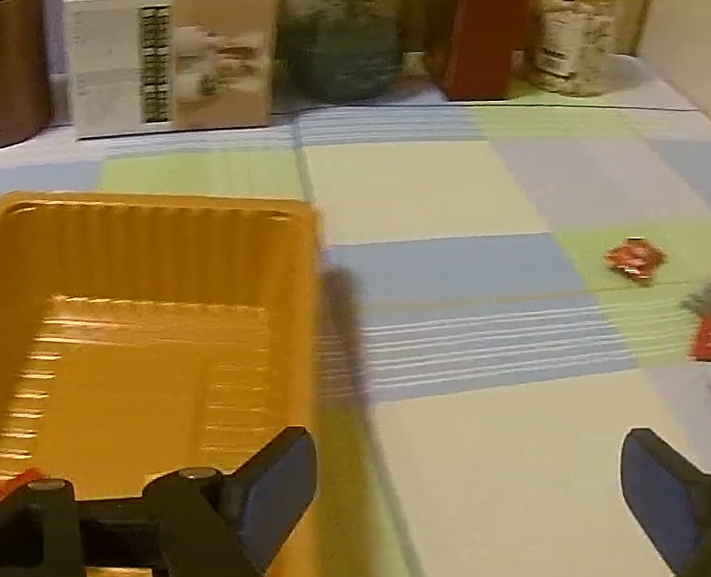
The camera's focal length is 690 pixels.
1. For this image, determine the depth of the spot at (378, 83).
25.9 in
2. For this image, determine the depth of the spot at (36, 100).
23.2 in
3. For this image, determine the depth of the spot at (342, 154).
23.5 in
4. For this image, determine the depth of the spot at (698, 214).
21.6 in
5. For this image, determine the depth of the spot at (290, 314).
13.9 in
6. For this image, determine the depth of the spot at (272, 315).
16.7 in
